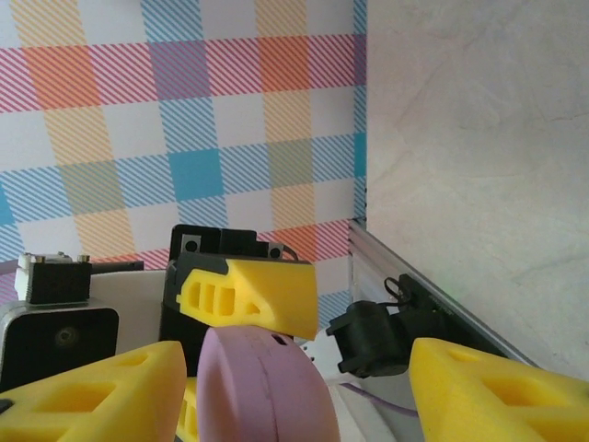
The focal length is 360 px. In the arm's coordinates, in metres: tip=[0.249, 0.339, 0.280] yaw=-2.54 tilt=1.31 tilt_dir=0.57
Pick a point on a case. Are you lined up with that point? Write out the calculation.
Case: at (262, 387)
Going straight down, the gripper lands at: (296, 358)
Offset right in the image ~ 0.008 m, ignoring height (the point only appears left of the landing spot because of the viewpoint)
Offset up in the image ~ 0.002 m
Image right, in the arm's axes = (cos(yaw), sin(yaw)) = (cos(-2.54), sin(-2.54)) = (-0.824, -0.566)
Image up, in the arm's axes = (-sin(yaw), cos(yaw)) = (0.566, -0.824)
Move = offset right * image right + offset up * image up = 0.008 * (-0.824, -0.566) + 0.002 * (0.566, -0.824) = (-0.005, -0.006) m
Goal = tip + move = (0.249, 0.339) + (-0.005, -0.006) = (0.244, 0.333) m
Length of the move = sqrt((-0.005)**2 + (-0.006)**2) = 0.008 m
Lined up (within 0.02 m)? 0.008 < 0.02, so yes
